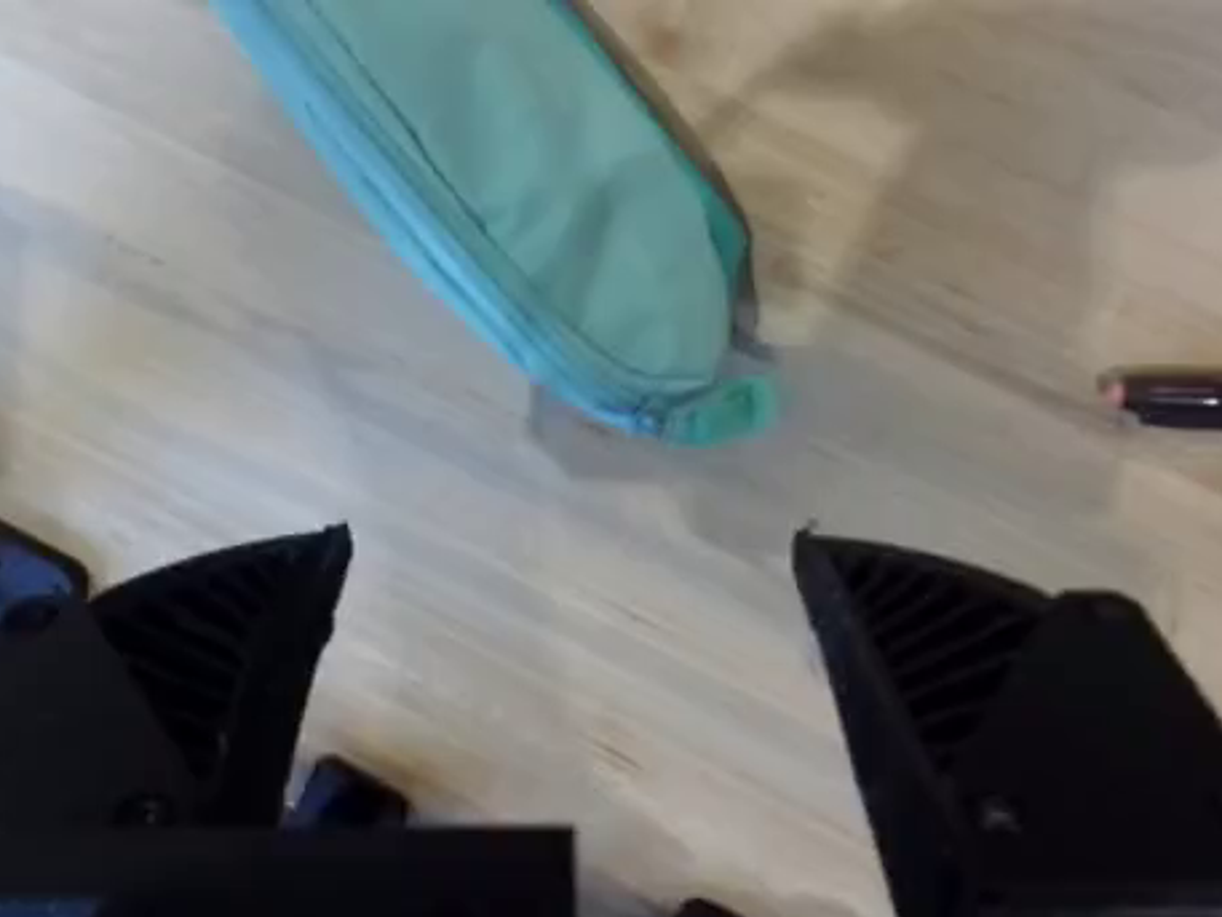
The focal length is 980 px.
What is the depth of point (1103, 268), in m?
0.29
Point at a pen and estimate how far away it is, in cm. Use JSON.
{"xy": [1196, 399], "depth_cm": 29.2}
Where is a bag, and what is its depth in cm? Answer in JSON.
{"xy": [471, 110], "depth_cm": 25.0}
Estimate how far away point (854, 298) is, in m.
0.32
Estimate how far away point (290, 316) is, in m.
0.37
